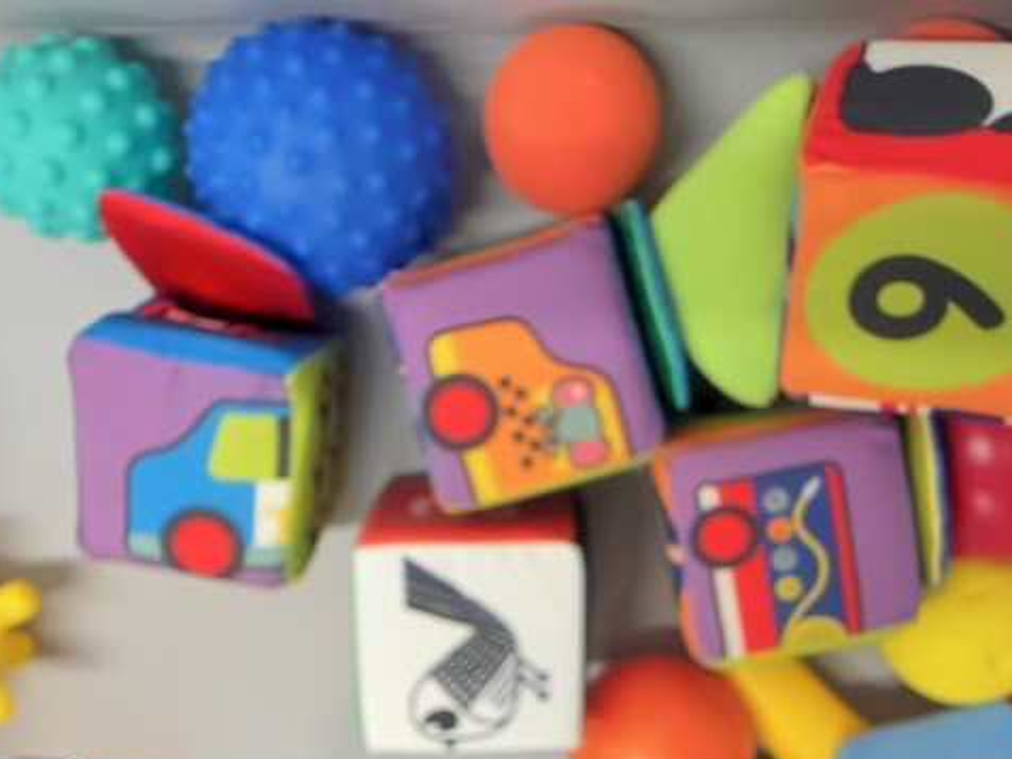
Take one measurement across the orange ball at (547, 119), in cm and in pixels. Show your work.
Real size ≈ 5.7 cm
Opposite edges: (485, 119), (660, 119)
Apparent size = 660 - 485 = 175 px
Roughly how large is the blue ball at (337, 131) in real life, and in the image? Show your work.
Real size ≈ 7.4 cm
Opposite edges: (262, 242), (395, 47)
Apparent size = sqrt((395 - 262)^2 + (242 - 47)^2) = 236 px
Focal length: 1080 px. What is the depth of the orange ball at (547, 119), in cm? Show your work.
Depth = focal length * real size / apparent size = 1080 * 5.7 / 175 = 35.2 cm
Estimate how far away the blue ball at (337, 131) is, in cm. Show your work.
Depth = focal length * real size / apparent size = 1080 * 7.4 / 236 = 33.9 cm
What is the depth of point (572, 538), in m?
0.364
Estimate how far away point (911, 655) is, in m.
0.399
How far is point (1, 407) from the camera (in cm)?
42.5
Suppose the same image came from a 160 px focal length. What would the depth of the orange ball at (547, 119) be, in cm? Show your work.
Depth = focal length * real size / apparent size = 160 * 5.7 / 175 = 5.2 cm
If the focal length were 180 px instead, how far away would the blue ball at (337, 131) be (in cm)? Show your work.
Depth = focal length * real size / apparent size = 180 * 7.4 / 236 = 5.6 cm
